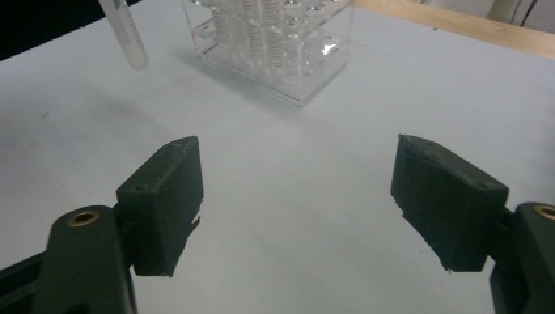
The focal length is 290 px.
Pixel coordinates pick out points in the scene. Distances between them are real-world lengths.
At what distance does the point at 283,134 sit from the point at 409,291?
0.15m

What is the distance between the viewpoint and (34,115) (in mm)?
285

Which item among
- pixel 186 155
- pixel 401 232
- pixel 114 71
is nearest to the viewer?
pixel 186 155

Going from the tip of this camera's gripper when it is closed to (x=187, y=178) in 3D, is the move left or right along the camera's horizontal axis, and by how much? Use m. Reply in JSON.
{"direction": "left", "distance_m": 0.036}

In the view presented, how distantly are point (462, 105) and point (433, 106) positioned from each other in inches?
1.03

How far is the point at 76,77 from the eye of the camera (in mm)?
324

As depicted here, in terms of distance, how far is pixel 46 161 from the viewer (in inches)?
9.71

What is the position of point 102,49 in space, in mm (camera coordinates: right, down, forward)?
(-223, -138, 361)

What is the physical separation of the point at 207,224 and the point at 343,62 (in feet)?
0.71

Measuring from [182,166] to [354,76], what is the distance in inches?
9.83

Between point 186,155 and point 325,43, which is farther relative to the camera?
point 325,43

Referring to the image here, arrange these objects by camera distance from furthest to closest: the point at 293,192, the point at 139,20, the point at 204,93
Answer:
the point at 139,20
the point at 204,93
the point at 293,192

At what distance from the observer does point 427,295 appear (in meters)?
0.16

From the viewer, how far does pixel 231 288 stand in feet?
0.57

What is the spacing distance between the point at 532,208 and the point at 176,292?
17.7 centimetres

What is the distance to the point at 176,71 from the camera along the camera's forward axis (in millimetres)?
321

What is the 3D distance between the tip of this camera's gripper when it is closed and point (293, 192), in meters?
0.10

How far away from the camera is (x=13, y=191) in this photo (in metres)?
0.23

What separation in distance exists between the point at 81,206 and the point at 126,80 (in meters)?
0.16

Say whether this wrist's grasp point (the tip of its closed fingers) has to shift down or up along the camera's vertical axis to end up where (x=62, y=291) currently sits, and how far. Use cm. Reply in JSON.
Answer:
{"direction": "down", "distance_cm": 1.7}

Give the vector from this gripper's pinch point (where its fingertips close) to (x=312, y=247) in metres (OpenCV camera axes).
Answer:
(0.014, 0.053, 0.074)

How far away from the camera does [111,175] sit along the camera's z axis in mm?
233

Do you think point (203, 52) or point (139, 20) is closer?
point (203, 52)

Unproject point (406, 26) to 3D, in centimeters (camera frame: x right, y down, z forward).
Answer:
(15.8, -15.9, 34.6)

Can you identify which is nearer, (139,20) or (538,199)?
(538,199)

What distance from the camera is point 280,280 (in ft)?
0.57

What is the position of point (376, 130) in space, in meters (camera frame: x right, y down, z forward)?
(0.086, -0.023, 0.246)
